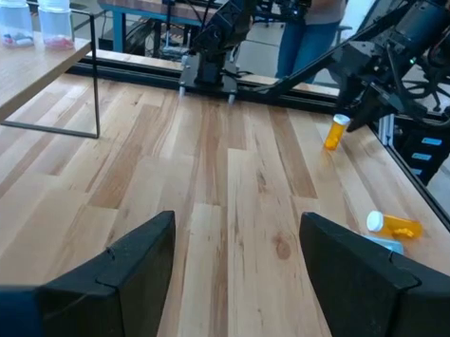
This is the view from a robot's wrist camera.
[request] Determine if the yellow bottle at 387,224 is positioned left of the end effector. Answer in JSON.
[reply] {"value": false}
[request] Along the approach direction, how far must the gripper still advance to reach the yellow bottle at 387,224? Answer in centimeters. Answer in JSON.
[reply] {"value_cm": 24.9}
